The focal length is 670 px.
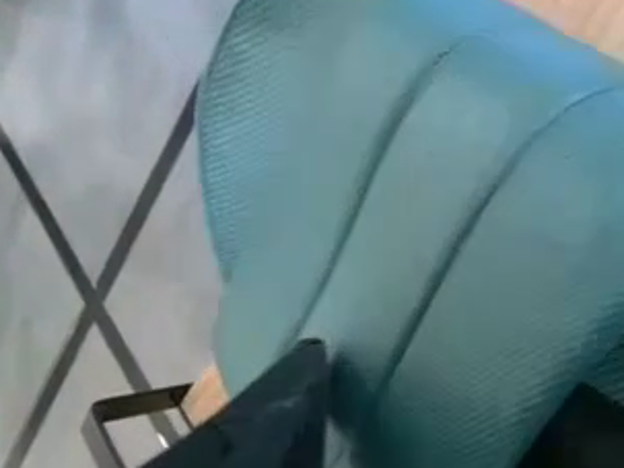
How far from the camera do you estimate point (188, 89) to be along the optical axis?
183.7 cm

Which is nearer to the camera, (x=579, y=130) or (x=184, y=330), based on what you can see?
(x=579, y=130)

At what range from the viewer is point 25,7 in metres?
2.507

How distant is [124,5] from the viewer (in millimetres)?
2076

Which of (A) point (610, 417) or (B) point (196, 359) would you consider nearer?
(A) point (610, 417)

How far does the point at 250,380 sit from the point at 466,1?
0.082 meters

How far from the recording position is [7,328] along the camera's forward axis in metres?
2.462

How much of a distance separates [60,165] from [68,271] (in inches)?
14.03

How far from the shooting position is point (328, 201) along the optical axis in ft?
0.384

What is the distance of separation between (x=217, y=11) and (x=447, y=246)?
71.13 inches

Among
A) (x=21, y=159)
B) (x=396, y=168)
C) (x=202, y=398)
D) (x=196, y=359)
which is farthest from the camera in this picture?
(x=21, y=159)

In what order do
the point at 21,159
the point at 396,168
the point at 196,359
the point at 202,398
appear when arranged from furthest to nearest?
the point at 21,159, the point at 196,359, the point at 202,398, the point at 396,168

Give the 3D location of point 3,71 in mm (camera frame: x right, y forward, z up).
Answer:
(-1165, 2589, 612)

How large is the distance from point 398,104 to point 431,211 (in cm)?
2.0

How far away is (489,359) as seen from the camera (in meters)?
0.086

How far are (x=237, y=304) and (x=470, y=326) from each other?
0.216 feet

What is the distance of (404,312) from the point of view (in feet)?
0.320

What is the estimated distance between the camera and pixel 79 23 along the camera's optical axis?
2.245m

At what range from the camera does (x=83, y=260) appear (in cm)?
213.8

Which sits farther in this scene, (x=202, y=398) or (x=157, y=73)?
(x=157, y=73)

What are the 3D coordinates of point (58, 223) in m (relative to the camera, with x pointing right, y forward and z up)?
(-0.839, 2.250, 0.032)

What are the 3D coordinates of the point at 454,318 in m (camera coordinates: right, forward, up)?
(0.020, 0.091, -0.012)

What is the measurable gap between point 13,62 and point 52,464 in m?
1.459
